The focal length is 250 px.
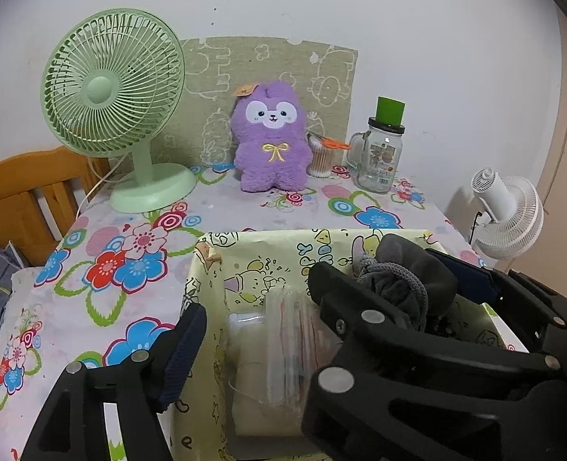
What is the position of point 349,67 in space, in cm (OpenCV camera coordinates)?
(14.4, -35.5, 43.6)

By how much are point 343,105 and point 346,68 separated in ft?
0.295

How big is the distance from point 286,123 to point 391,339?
0.405m

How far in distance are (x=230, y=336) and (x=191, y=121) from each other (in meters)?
0.443

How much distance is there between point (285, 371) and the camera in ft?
0.451

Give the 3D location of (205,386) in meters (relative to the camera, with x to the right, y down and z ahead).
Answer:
(-0.040, 0.080, 0.104)

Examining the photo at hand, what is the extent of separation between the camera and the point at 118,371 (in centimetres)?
6.1

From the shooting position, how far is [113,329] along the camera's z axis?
191mm

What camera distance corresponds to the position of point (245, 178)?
414 millimetres

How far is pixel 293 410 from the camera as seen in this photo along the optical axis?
124 mm

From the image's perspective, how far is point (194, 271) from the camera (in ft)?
0.451

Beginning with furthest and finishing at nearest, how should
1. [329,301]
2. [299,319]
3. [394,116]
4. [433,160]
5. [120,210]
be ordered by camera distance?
1. [433,160]
2. [394,116]
3. [120,210]
4. [299,319]
5. [329,301]

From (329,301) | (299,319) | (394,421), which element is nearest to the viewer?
(394,421)

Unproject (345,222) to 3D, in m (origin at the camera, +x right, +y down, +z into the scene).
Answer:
(0.095, -0.013, 0.371)

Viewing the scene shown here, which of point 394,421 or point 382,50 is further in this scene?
point 382,50

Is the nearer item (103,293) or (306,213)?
(103,293)

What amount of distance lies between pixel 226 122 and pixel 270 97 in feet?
0.380

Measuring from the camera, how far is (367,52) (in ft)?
1.358

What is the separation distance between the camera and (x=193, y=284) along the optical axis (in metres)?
0.130

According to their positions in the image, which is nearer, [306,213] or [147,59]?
[147,59]

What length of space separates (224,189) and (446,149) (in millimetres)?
627

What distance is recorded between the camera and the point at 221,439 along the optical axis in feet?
0.322

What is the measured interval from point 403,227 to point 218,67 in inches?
17.95
